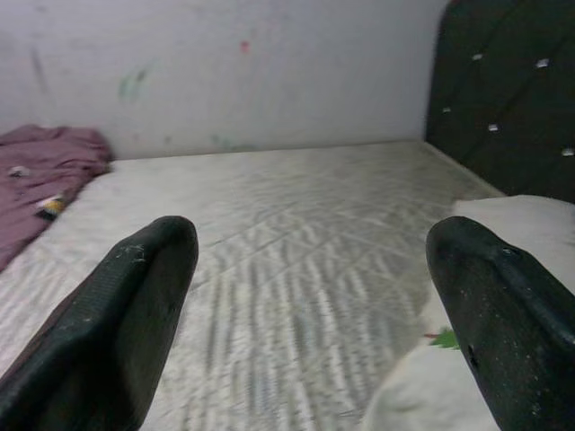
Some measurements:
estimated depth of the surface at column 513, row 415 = 67 mm.
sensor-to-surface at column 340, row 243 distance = 823 mm.
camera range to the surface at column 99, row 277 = 67 mm.
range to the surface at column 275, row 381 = 520 mm.
